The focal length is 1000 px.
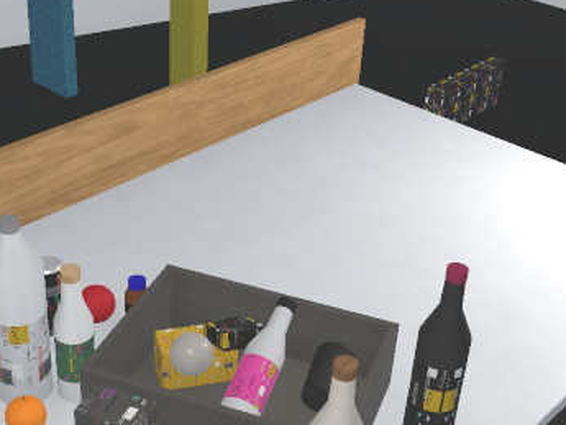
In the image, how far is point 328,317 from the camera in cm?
159.0

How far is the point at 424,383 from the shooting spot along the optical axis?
1446mm

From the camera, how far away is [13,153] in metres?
1.88

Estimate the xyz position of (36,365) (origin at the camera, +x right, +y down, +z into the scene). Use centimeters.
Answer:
(-37.3, 23.1, 149.0)

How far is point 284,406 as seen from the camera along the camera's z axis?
1.55 meters

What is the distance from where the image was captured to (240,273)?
187.1cm

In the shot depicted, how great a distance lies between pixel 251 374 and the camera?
56.32 inches

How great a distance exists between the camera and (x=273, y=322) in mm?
1500

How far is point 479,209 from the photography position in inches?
84.14

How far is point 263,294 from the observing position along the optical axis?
1613 millimetres
